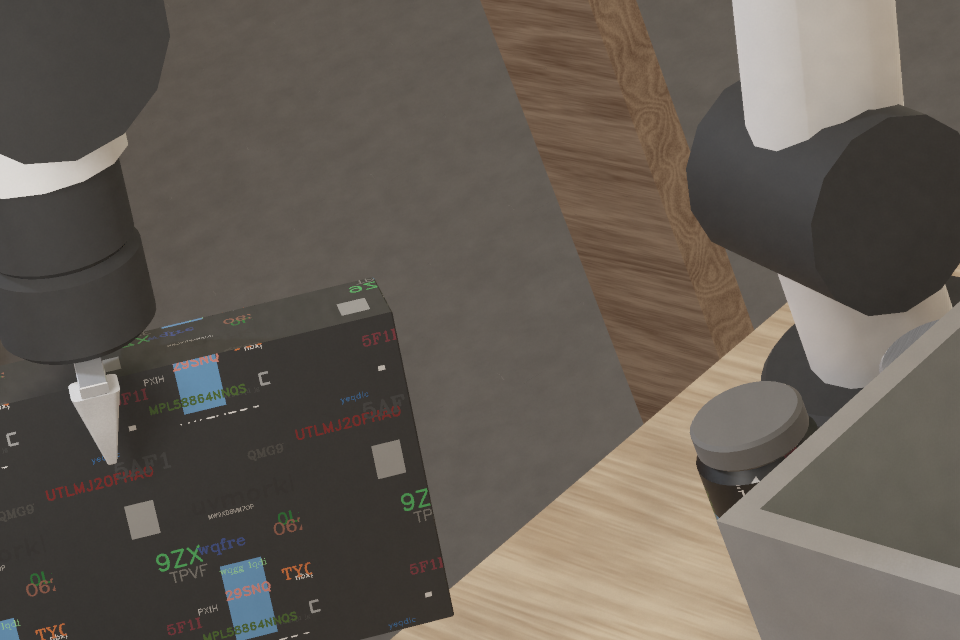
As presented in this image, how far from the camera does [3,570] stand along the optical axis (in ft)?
4.81

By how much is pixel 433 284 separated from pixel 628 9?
1.29 metres

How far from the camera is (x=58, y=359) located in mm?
1414

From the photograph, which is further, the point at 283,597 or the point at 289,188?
the point at 289,188

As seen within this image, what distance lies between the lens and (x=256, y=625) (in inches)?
59.03

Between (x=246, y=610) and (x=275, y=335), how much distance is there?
0.14 m

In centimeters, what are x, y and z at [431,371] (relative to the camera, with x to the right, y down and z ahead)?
(-6.1, 6.4, 387.6)

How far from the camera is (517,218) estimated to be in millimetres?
4143

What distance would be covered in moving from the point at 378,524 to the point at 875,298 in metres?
0.30

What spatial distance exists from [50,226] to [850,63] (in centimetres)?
43.7

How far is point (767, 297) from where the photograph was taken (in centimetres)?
374.6

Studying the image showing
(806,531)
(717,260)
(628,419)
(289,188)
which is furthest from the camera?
(289,188)

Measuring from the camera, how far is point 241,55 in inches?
194.41

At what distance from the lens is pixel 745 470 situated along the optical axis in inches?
58.14

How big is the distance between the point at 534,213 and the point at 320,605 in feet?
8.71

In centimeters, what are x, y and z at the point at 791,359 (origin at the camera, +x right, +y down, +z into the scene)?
(17.2, 2.2, 171.5)

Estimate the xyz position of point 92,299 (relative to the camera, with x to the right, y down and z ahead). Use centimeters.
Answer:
(-17.5, -0.9, 140.3)

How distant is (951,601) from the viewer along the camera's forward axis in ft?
3.88

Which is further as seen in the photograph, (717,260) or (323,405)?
(717,260)

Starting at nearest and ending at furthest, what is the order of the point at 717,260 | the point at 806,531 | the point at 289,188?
the point at 806,531 < the point at 717,260 < the point at 289,188

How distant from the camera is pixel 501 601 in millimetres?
1677

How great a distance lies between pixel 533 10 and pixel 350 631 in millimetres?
1421
